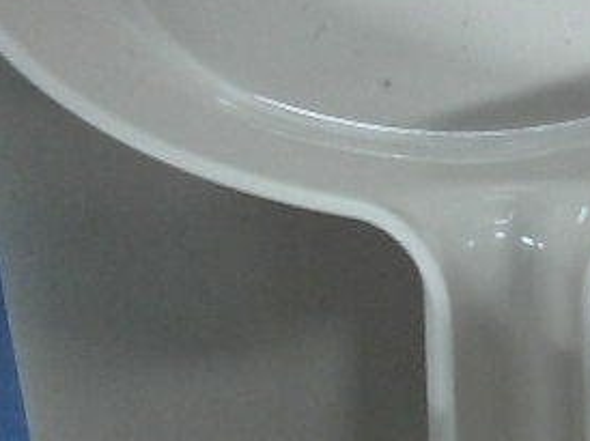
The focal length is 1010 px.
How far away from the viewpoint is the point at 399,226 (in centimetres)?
17.3

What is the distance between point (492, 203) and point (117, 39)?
9.2 cm

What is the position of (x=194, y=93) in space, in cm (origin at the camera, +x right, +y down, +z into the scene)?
(-2.1, -2.7, 22.8)

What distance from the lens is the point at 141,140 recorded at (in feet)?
0.601

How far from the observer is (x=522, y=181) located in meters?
0.177

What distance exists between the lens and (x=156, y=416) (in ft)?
0.818

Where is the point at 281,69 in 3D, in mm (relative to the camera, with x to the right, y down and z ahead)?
(-3, -33, 231)

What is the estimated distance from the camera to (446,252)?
0.578 ft

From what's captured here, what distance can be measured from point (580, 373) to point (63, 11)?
0.409 ft

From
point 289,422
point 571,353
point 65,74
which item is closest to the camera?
point 571,353

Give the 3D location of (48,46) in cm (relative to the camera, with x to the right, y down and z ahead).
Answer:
(-4.5, -3.2, 19.9)

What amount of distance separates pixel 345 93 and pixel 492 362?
8.1 cm

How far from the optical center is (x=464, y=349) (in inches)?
6.89

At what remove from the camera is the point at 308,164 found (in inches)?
7.68

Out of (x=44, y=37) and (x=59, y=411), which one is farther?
(x=59, y=411)

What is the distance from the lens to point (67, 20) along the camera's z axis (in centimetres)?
21.3

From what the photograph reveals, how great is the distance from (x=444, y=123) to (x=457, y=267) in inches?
2.43

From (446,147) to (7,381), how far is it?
0.120 m

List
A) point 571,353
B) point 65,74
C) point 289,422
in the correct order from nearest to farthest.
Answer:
point 571,353 < point 65,74 < point 289,422

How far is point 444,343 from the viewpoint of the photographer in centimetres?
17.4

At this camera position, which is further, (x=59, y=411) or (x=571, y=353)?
(x=59, y=411)

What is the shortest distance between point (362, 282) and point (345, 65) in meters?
0.051
